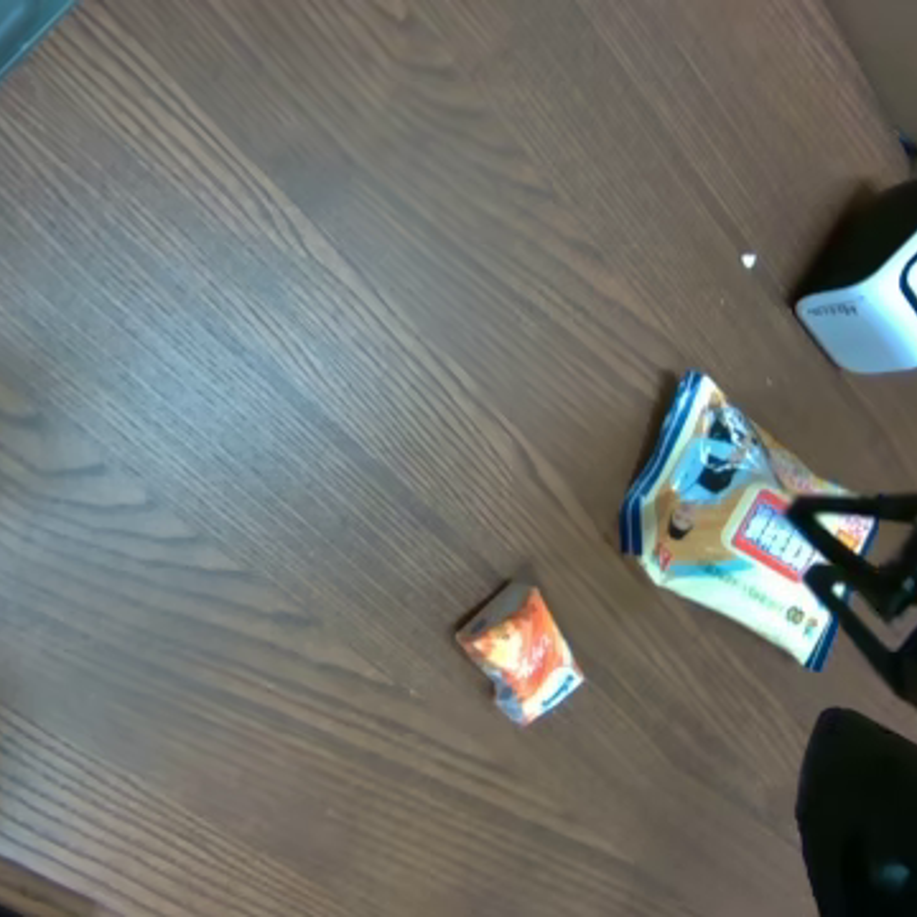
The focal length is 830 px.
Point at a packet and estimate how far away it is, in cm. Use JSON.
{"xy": [714, 543], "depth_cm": 53.7}
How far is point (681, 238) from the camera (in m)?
0.532
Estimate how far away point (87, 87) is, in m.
0.378
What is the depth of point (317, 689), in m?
0.467
